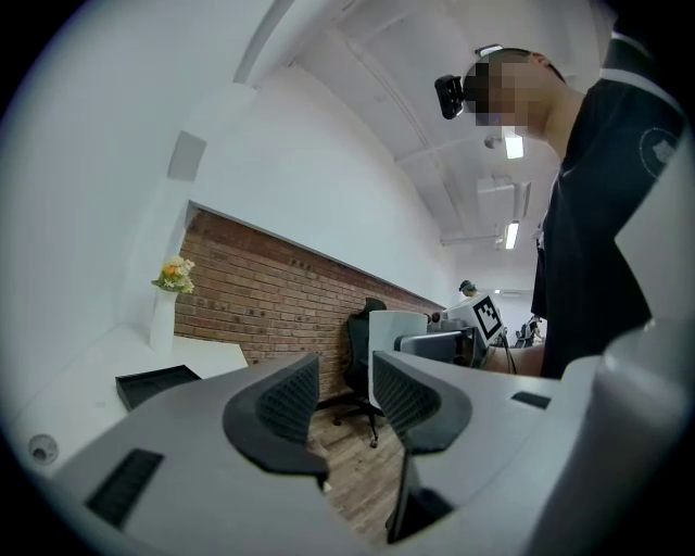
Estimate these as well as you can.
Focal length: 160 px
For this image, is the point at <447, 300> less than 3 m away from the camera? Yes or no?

no

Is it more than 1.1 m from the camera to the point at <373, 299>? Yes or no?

yes

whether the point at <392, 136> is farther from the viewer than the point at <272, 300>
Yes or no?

yes

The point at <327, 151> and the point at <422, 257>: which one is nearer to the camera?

Between the point at <327, 151> and the point at <422, 257>, the one more in the foreground is the point at <327, 151>.

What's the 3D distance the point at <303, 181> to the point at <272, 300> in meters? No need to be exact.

A string stretched from the point at <303, 181> to the point at <272, 300> would measure 0.9 m.

